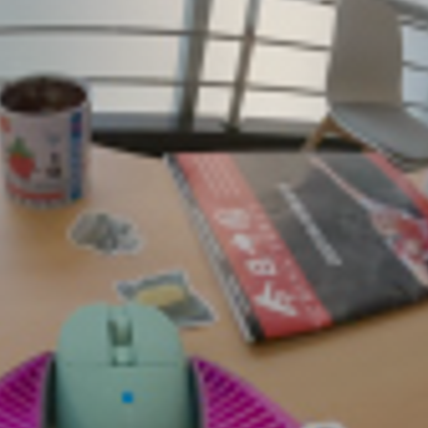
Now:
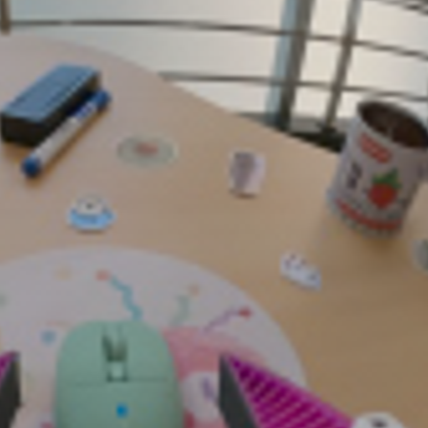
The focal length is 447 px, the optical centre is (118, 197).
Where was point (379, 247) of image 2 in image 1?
[34, 217]
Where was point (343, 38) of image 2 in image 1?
[243, 35]
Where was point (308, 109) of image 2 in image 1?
[211, 109]
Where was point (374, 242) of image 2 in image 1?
[29, 212]
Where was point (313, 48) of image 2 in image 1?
[213, 47]
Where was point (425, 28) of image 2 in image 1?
[338, 22]
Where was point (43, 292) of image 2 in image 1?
out of view
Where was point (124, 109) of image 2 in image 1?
out of view
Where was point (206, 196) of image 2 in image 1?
out of view
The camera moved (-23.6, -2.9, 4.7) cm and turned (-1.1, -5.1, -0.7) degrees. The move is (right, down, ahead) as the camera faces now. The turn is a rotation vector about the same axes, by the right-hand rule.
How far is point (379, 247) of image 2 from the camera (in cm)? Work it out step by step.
Same point in image 1: (34, 217)
Lens distortion: too large to triangulate
Estimated depth ≈ 30.0 cm
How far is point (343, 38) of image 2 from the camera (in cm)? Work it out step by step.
Same point in image 1: (243, 35)
Lens distortion: too large to triangulate
Estimated depth ≈ 147.7 cm
